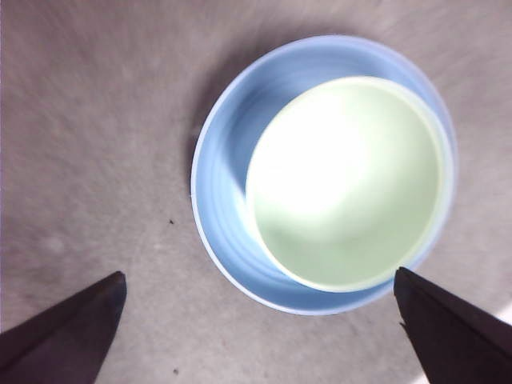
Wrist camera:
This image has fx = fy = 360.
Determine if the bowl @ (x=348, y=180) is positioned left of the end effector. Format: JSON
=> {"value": false}
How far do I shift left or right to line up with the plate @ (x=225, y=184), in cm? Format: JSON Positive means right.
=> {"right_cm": -2.8}
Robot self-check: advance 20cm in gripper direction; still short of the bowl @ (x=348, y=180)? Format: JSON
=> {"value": false}
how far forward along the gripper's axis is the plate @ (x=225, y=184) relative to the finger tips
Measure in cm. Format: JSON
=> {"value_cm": 14.8}
